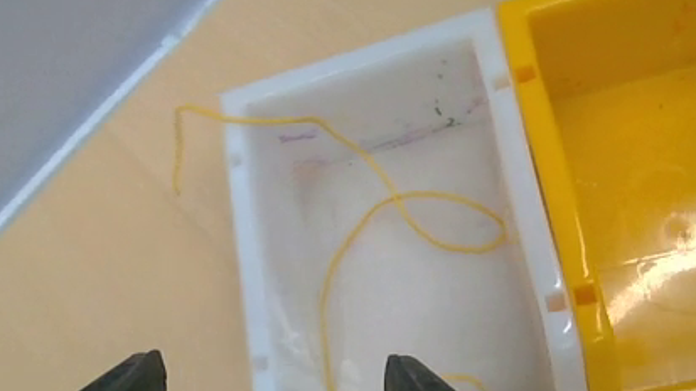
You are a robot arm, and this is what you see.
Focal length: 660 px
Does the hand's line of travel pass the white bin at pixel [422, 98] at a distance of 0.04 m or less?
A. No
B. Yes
A

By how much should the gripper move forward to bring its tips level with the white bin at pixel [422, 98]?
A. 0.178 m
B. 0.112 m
A

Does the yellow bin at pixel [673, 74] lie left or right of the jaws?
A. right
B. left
A

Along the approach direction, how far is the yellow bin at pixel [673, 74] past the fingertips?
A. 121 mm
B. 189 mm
B

